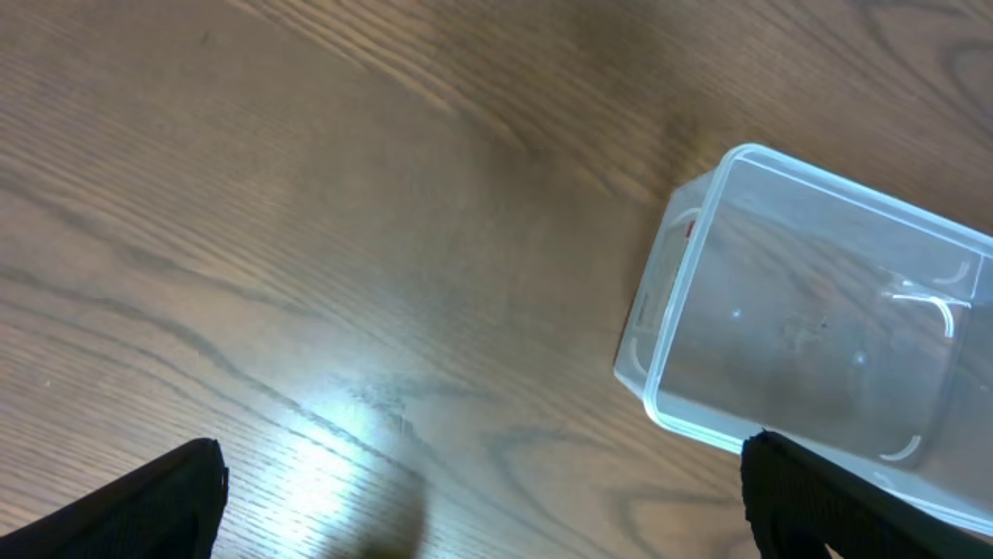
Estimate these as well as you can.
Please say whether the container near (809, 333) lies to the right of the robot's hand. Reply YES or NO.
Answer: YES
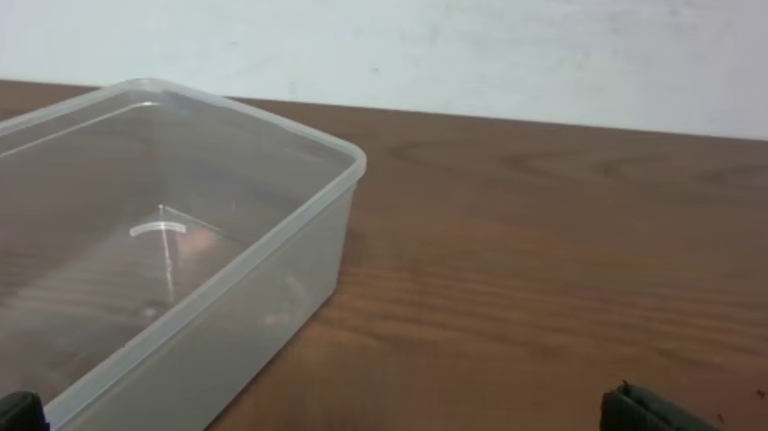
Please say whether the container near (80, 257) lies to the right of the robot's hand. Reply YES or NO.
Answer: NO
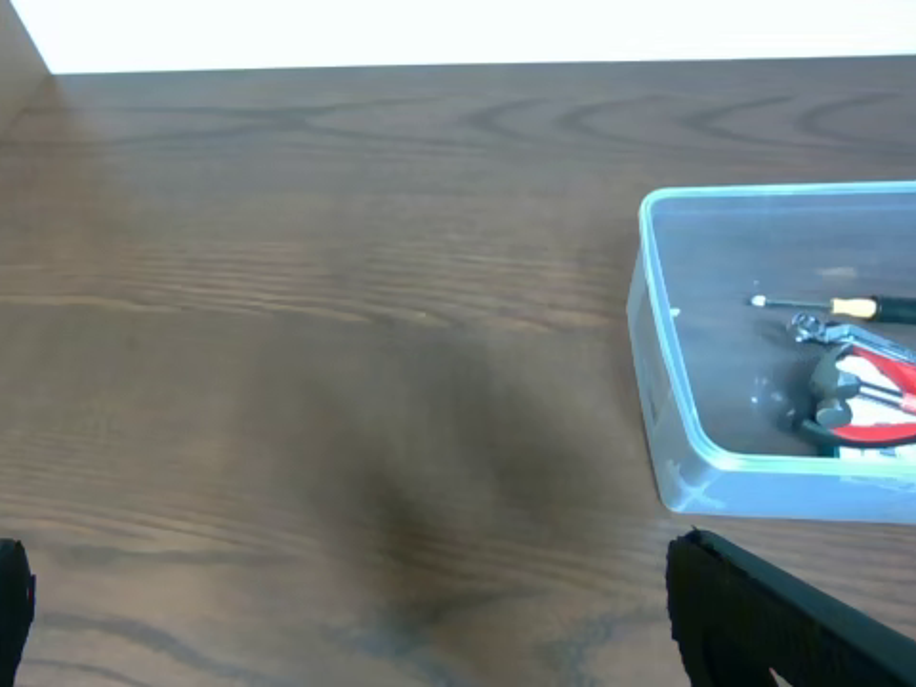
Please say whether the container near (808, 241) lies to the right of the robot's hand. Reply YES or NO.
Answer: YES
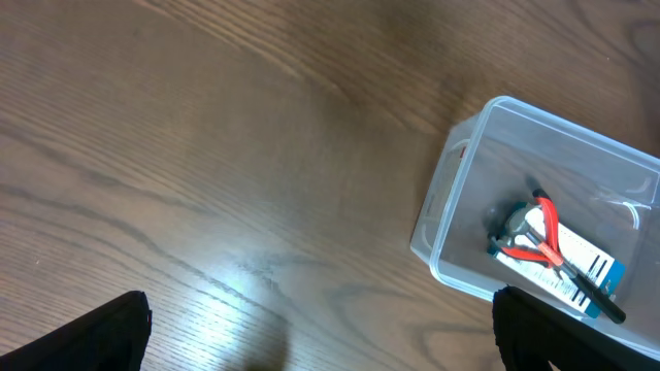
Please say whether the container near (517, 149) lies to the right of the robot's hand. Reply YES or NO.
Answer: YES
